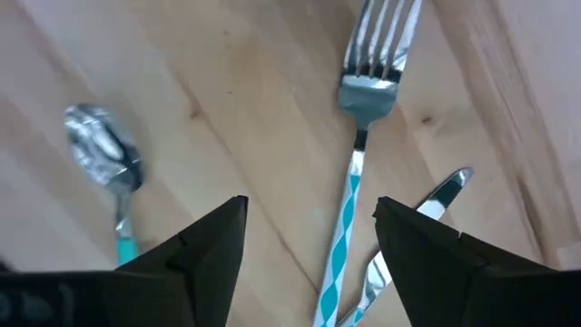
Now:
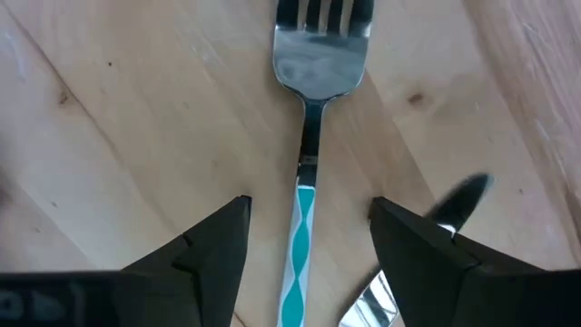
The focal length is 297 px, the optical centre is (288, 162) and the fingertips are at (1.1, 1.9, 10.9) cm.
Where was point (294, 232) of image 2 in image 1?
[343, 203]
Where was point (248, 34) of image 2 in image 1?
[323, 77]
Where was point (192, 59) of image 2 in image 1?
[285, 90]
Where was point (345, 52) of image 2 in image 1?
[385, 91]
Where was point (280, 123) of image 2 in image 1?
[340, 134]
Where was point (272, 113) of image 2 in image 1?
[335, 127]
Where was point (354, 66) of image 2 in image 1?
[389, 101]
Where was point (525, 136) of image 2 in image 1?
[494, 145]
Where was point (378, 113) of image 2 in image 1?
[402, 128]
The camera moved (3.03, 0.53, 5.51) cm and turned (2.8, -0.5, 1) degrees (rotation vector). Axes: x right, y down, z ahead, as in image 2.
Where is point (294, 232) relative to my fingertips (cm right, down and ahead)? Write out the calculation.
In image 1: (343, 203)
Lens distortion: small
Without the rotation = (343, 203) rotated by (-2.8, 0.5, -1) degrees = (347, 217)
Parallax in x = 347 − 294 = 53 px
Pixels from centre = 347 − 288 = 59 px
Depth = (focal length × move right − pixels from centre × move ahead) / parallax = (297 × 3.03 − 59 × 5.51) / 53 = (899.91 − 325.09) / 53 = 574.82 / 53 = 10.8 cm
Right of the camera = (x − centre x) × depth / focal length = (294 − 288) × 10.8 / 297 = 0.2 cm
Down from the camera = (y − centre y) × depth / focal length = (232 − 162) × 10.8 / 297 = 2.5 cm
From the fingertips = (right, down, depth) − fingertips = (0.2, 2.5, 10.8) − (1.1, 1.9, 10.9) = (-0.9, 0.6, -0.1) cm
Would the fingertips close on that exact spot? yes
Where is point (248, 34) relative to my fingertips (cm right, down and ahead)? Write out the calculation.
In image 1: (323, 77)
Lens distortion: small
Without the rotation = (323, 77) rotated by (-2.8, 0.5, -1) degrees = (324, 92)
Parallax in x = 324 − 248 = 76 px
Pixels from centre = 324 − 288 = 36 px
Depth = (focal length × move right − pixels from centre × move ahead) / parallax = (297 × 3.03 − 36 × 5.51) / 76 = (899.91 − 198.36) / 76 = 701.55 / 76 = 9.2 cm
Right of the camera = (x − centre x) × depth / focal length = (248 − 288) × 9.2 / 297 = -1.2 cm
Down from the camera = (y − centre y) × depth / focal length = (34 − 162) × 9.2 / 297 = -4.0 cm
From the fingertips = (right, down, depth) − fingertips = (-1.2, -4.0, 9.2) − (1.1, 1.9, 10.9) = (-2.3, -5.9, -1.7) cm
Would the fingertips close on that exact spot? no
